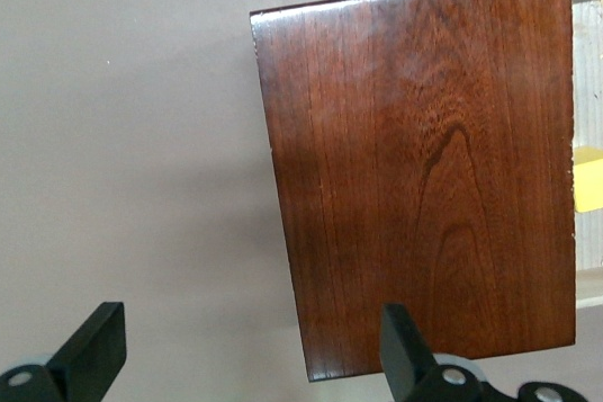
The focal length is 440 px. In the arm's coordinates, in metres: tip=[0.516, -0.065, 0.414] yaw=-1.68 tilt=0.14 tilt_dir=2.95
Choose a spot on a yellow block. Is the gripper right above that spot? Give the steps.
Yellow block: at (599, 180)
Going straight down, the gripper lands at: (271, 165)
Gap right in the picture ≈ 0.321 m
Gap up in the picture ≈ -0.035 m
Picture right, in the arm's axes = (cos(yaw), sin(yaw)) = (cos(-1.68), sin(-1.68)) = (-0.109, -0.994)
Picture up, in the arm's axes = (-sin(yaw), cos(yaw)) = (0.994, -0.109)
Move = gap right * picture right + gap up * picture up = 0.321 * (-0.109, -0.994) + (-0.035) * (0.994, -0.109) = (-0.070, -0.315) m
Target = tip + move = (0.516, -0.065) + (-0.070, -0.315) = (0.446, -0.380) m
Distance to move = sqrt((-0.070)^2 + (-0.315)^2) = 0.323 m
Lined up (within 0.02 m)? 0.323 >= 0.02, so no
